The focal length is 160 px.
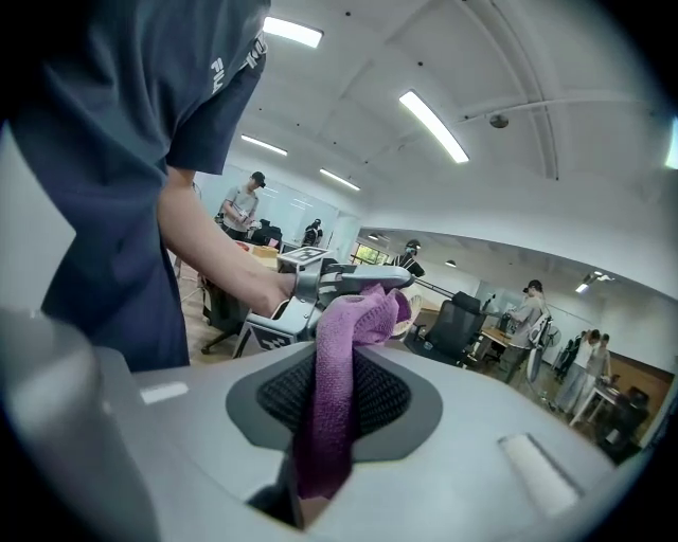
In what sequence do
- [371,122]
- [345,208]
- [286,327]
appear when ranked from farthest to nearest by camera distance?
[345,208] → [371,122] → [286,327]

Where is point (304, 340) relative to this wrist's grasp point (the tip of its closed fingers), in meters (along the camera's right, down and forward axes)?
(-0.028, 0.024, 0.045)

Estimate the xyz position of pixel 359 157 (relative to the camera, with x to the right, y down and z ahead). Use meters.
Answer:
(0.564, -2.950, 3.925)

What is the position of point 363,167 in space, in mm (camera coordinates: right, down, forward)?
(748, -2920, 4402)

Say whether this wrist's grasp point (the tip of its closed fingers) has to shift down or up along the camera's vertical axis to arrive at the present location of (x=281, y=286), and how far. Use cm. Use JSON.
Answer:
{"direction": "up", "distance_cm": 2.4}

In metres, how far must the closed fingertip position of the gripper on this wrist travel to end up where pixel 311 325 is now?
0.053

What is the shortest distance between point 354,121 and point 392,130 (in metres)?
0.828

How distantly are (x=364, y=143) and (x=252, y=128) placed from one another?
3014 millimetres

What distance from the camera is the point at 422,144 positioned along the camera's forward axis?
266.5 centimetres

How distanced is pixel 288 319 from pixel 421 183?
191.73 inches

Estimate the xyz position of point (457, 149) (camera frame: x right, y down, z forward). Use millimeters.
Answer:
(1531, -1487, 1533)

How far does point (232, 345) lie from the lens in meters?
1.145

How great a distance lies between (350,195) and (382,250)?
2341 millimetres

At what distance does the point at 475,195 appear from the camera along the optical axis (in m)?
2.454

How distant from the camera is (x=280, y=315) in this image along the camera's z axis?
158 millimetres

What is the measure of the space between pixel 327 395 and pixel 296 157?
221.59 inches

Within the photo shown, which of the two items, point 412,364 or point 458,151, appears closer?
point 412,364

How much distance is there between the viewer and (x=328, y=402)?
0.254ft

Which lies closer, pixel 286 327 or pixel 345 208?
pixel 286 327

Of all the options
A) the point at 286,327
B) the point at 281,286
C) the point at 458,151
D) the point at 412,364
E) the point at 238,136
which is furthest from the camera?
the point at 238,136

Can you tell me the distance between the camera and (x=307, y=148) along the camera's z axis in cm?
394.5

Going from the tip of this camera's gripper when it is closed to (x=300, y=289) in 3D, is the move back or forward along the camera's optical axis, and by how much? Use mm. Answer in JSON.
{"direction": "forward", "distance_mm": 67}

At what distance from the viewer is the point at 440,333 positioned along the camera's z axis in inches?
63.79

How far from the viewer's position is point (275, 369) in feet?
0.202

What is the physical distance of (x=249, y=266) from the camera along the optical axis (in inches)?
7.91

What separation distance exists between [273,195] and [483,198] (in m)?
5.367
